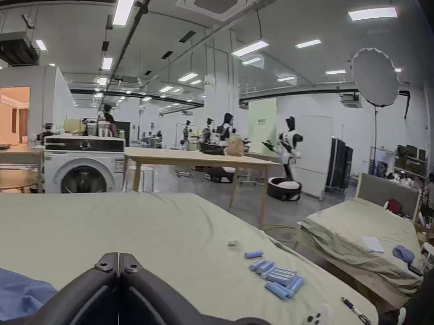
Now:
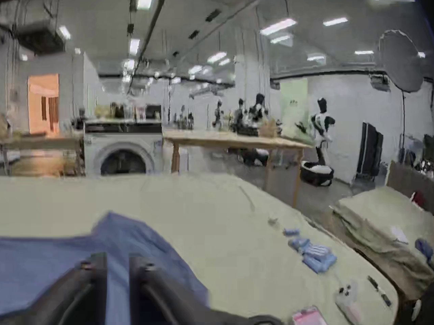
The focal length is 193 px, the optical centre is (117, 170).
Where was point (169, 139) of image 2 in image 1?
[131, 157]
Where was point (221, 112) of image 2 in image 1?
[189, 130]
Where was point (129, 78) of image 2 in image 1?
[101, 95]
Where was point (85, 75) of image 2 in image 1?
[56, 89]
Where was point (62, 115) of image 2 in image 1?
[30, 128]
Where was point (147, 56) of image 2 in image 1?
[120, 74]
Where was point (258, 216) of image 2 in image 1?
[217, 239]
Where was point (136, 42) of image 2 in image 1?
[110, 59]
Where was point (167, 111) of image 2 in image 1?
[137, 128]
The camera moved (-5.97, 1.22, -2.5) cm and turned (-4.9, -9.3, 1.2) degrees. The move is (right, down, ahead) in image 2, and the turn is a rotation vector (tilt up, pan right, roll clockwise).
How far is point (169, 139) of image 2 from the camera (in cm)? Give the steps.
In image 1: (131, 157)
Lens distortion: small
With the camera's turn undone = (131, 157) rotated by (4.9, 9.3, -1.2) degrees = (163, 139)
Disparity in x = 163 - 169 = -6 px, too small to triangulate
Estimated depth ~ 139.0 cm
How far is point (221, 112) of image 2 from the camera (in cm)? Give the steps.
In image 1: (189, 130)
Lens distortion: too large to triangulate
Estimated depth ~ 574.9 cm
